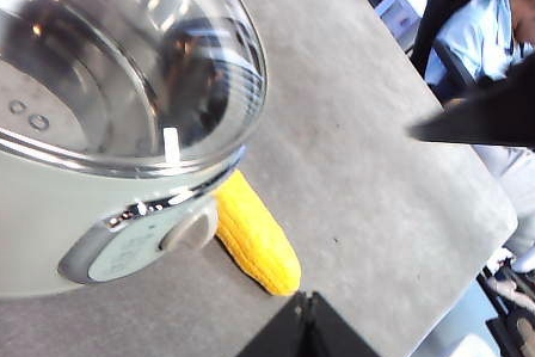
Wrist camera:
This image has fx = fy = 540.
- Based on this photo, does the end effector appear right of the corn? (Y/N)
= Y.
- Picture the gripper moving 7 inches forward the way it points: would its fingertips end up short of the corn? (Y/N)
= Y.
- The corn is the target. Which way does the lid have to move in the image to reach it, right or left?
= right
